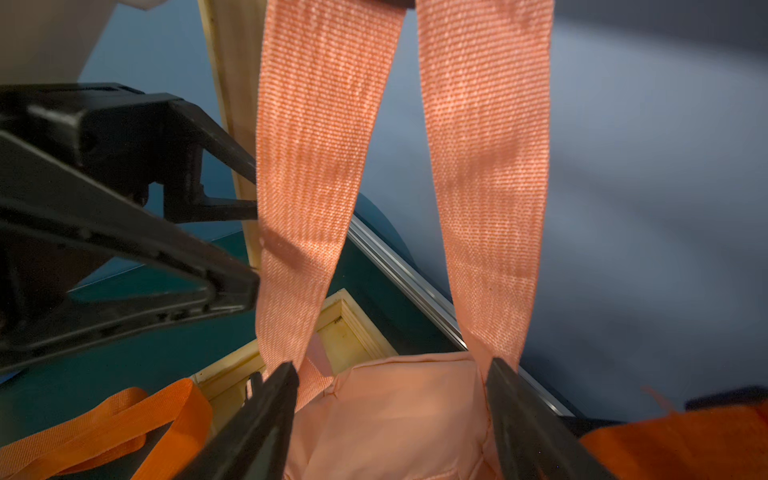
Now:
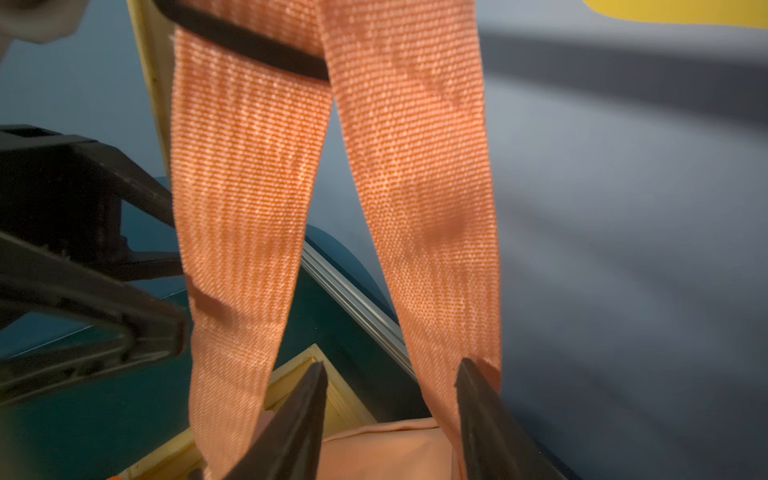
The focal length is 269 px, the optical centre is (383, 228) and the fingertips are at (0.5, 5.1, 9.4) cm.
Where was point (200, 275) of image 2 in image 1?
[275, 195]
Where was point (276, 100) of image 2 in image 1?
[352, 27]
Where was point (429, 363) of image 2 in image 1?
[468, 284]
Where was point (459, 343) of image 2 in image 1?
[500, 263]
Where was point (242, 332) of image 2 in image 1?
[305, 250]
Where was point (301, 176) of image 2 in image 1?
[367, 104]
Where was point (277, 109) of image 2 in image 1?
[352, 36]
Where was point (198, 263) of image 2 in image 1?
[275, 183]
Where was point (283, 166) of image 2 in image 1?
[352, 93]
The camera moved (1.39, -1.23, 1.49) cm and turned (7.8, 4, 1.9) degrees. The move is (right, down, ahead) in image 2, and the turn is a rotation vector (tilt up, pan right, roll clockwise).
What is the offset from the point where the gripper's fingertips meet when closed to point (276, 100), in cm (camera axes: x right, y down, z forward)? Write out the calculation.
In image 1: (352, 27)
Lens distortion: small
Without the rotation = (352, 27) rotated by (-7.8, -4, -1.9) degrees = (331, 79)
Disparity in x = 331 - 276 = 55 px
Pixels from centre = 331 - 383 = -52 px
Depth = (focal length * move right - pixels from centre * move ahead) / disparity = (269 * 1.39 - (-52) * 1.49) / 55 = (373.91 - (-77.48)) / 55 = 451.39 / 55 = 8.2 cm
Right of the camera ≈ -3.3 cm
Down from the camera ≈ -3.7 cm
From the fingertips = (right, down, depth) - fingertips = (-3.3, -3.7, 8.2) - (0.5, 5.1, 9.4) = (-3.8, -8.8, -1.2) cm
Between the fingers? no
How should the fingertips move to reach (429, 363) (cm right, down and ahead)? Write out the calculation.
In image 1: (468, 284)
Lens distortion: small, but non-square pixels can throw off triangulation
Estimated depth ≈ 10.4 cm
Right of the camera ≈ 1.8 cm
Down from the camera ≈ 4.9 cm
From the fingertips = (right, down, depth) - fingertips = (1.8, 4.9, 10.4) - (0.5, 5.1, 9.4) = (1.3, -0.2, 1.0) cm
Between the fingers? maybe
